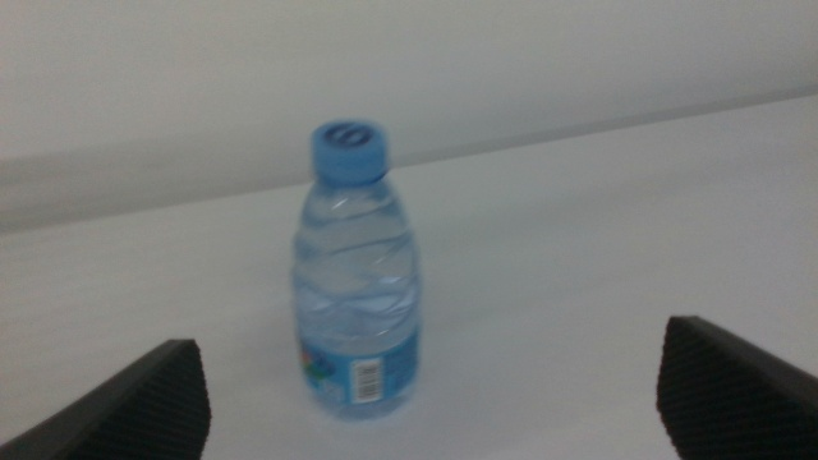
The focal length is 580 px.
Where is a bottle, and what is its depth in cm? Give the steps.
Position in the image: (355, 276)
Edge pixels: (293, 270), (418, 270)
Size in pixels = 418 - 293 = 125 px
True size ≈ 6.1 cm
Distance = focal length * true size / size in pixels = 580 * 6.1 / 125 = 28.3 cm
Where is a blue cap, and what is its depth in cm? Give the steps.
Position in the image: (348, 141)
Edge pixels: (313, 156), (385, 150)
Size in pixels = sqrt((385 - 313)^2 + (156 - 150)^2) = 72 px
True size ≈ 3.0 cm
Distance = focal length * true size / size in pixels = 580 * 3.0 / 72 = 24.2 cm
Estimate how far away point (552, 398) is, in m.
0.33
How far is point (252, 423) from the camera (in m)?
0.32
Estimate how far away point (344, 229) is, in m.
0.25
